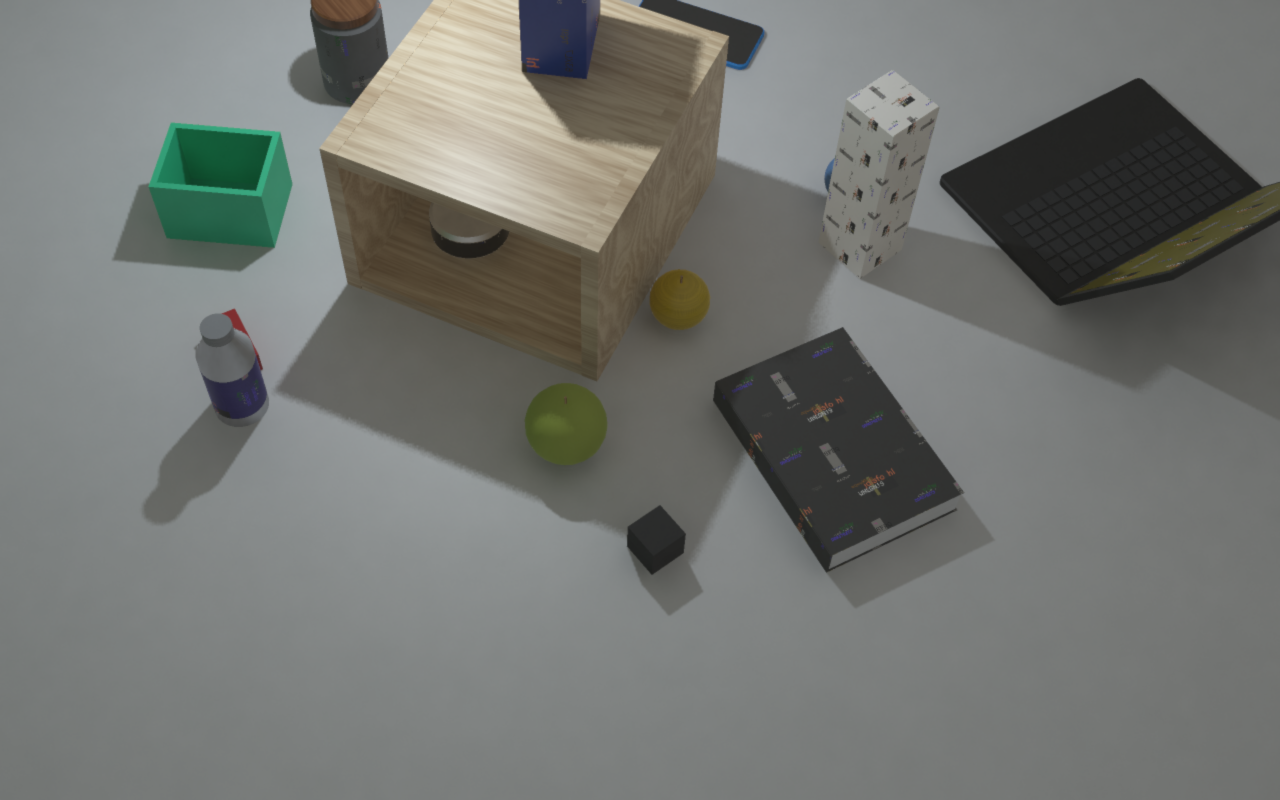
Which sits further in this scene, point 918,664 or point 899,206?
point 899,206

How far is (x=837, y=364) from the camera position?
5.177 ft

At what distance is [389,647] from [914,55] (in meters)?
0.964

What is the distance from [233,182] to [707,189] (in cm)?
52.9

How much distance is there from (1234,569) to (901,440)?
1.119 ft

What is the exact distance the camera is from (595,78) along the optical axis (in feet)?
5.078

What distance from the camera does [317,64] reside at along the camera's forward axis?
1.840 meters

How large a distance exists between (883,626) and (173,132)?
0.905 meters

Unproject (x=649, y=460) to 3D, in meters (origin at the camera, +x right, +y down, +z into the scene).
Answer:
(0.009, 0.060, 1.549)

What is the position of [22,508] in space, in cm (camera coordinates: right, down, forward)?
(-59.6, 10.5, 149.9)

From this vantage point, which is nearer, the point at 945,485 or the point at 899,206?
the point at 945,485

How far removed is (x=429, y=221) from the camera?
168.9 centimetres

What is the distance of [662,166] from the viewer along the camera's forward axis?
152.7 cm

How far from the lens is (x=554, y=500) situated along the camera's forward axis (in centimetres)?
152.1

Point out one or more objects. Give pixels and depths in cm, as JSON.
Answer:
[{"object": "block", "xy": [656, 539], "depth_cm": 145.6}, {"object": "box", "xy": [877, 172], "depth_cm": 155.1}]

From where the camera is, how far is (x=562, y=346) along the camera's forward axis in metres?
1.602

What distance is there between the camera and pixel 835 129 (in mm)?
1805
